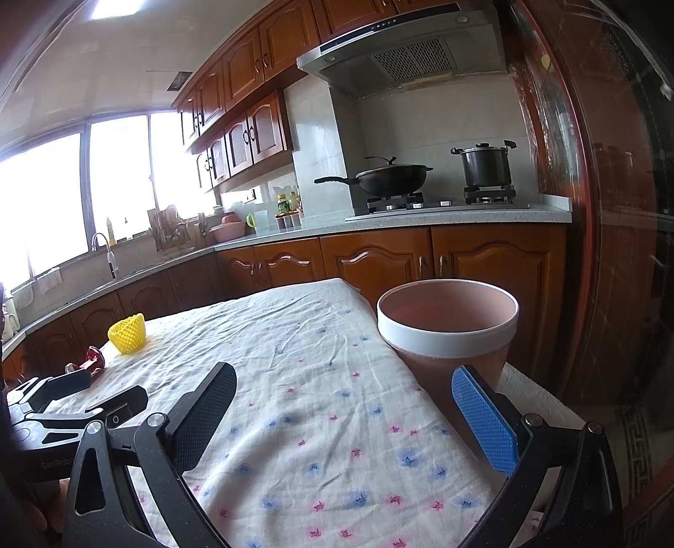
### If you stretched a string from pixel (x=298, y=331) straight to pixel (x=338, y=131), how long would it be?
114cm.

### Which one is less deep in the scene, pixel (x=482, y=237) or pixel (x=212, y=108)?
Pixel (x=482, y=237).

### How far is pixel (x=338, y=131) from where the picture was taken?
114cm.

